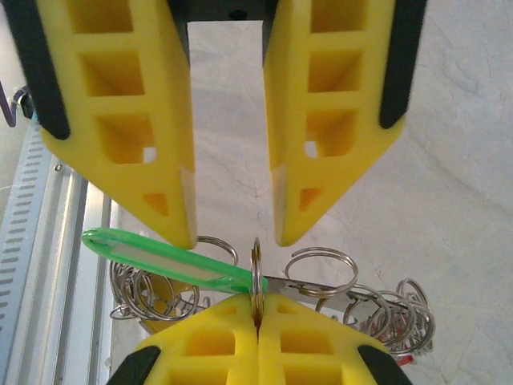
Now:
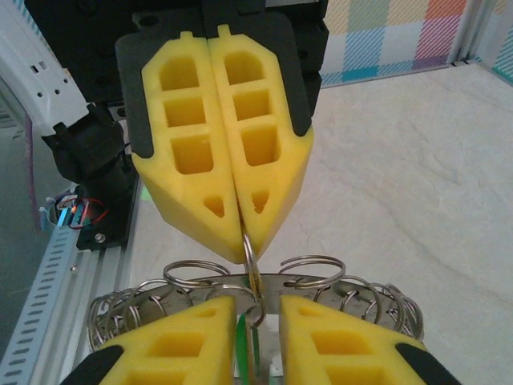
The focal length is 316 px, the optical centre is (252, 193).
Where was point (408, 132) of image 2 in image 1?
[431, 35]
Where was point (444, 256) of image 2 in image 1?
[456, 169]
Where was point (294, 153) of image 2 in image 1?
moved
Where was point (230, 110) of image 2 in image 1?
moved
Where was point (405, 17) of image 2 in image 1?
out of view
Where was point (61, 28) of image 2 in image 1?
moved
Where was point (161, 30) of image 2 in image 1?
moved
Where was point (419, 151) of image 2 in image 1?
[441, 57]
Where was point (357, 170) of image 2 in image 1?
hidden
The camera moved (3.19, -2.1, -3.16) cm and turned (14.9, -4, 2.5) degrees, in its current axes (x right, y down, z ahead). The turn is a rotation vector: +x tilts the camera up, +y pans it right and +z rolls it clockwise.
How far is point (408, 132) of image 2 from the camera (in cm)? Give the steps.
In image 1: (431, 35)
Lens distortion: small
With the camera's turn undone = (431, 35) rotated by (-14.9, 4, -2.5) degrees = (438, 116)
Disparity in x = 438 - 408 = 30 px
Pixels from centre = 438 - 252 = 186 px
Depth = (focal length · move right - pixels from centre · move ahead) / disparity = (316 · 3.19 - 186 · (-3.16)) / 30 = (1008.04 - (-587.76)) / 30 = 1595.8 / 30 = 53.2 cm
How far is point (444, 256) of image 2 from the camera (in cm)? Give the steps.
In image 1: (456, 169)
Lens distortion: small
With the camera's turn undone = (456, 169) rotated by (-14.9, 4, -2.5) degrees = (492, 243)
Disparity in x = 492 - 444 = 48 px
Pixels from centre = 492 - 252 = 240 px
Depth = (focal length · move right - pixels from centre · move ahead) / disparity = (316 · 3.19 - 240 · (-3.16)) / 48 = (1008.04 - (-758.4)) / 48 = 1766.44 / 48 = 36.8 cm
